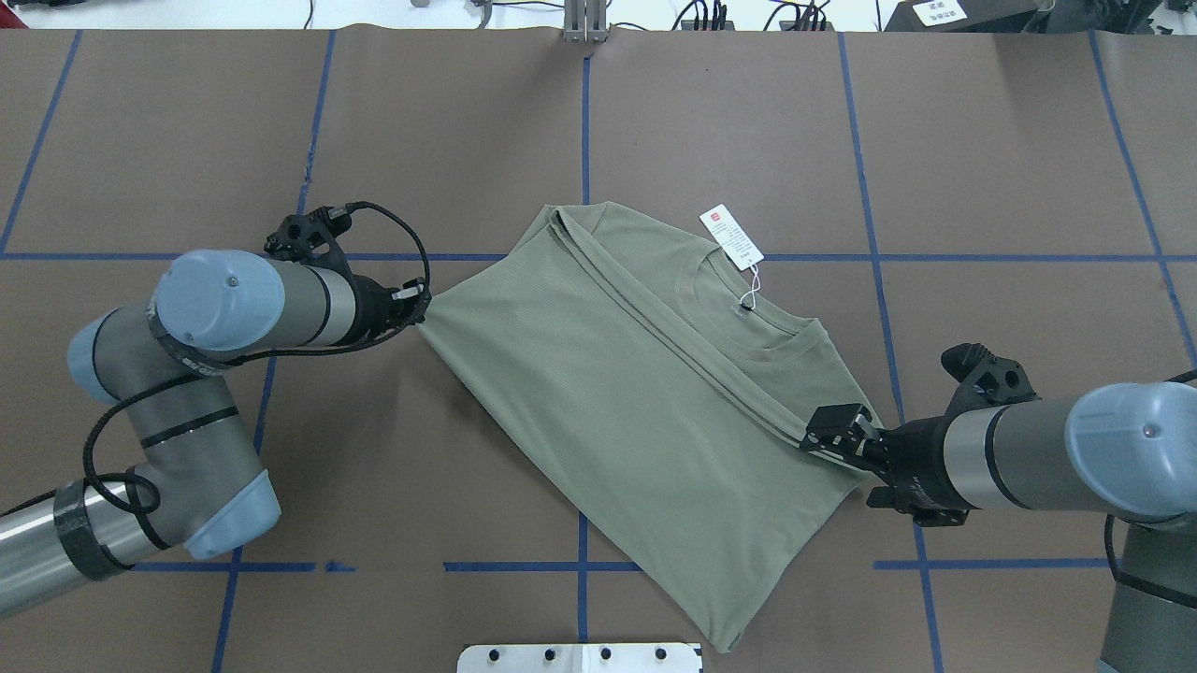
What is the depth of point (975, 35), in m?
1.045
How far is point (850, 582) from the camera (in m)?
0.756
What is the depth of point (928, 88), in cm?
100.7
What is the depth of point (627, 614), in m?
0.739
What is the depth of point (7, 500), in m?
0.767
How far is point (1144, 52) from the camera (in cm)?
103.4
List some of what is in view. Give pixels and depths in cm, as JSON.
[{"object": "aluminium frame post", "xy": [584, 21], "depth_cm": 99.1}, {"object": "white metal mounting plate", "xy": [634, 657], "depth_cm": 70.8}]
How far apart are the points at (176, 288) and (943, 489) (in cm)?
59.8
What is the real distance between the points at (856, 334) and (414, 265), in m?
0.598
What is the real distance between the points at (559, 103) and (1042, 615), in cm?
90.9
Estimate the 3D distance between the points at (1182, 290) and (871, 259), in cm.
42.5
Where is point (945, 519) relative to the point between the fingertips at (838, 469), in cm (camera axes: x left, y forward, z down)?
-6.6, -8.2, 2.7
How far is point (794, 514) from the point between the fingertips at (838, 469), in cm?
11.7
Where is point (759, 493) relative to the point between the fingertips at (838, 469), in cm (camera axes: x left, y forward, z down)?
5.5, 10.4, 4.9
